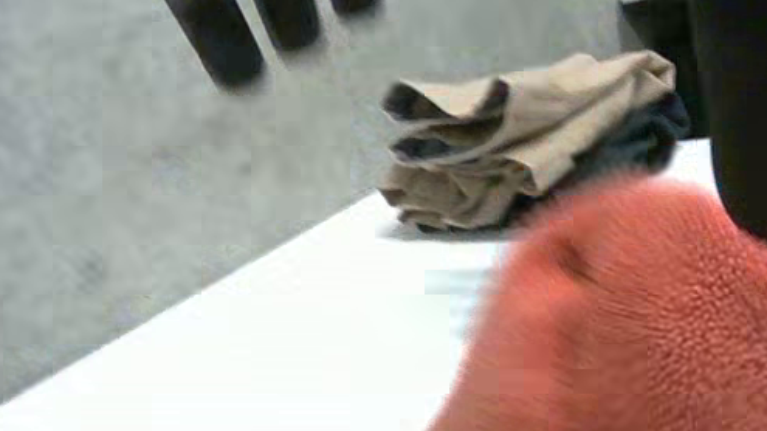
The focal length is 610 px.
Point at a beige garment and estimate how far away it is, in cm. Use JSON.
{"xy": [496, 140], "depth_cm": 48.0}
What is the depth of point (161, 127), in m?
0.66
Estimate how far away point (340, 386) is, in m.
0.37
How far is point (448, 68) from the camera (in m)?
1.05
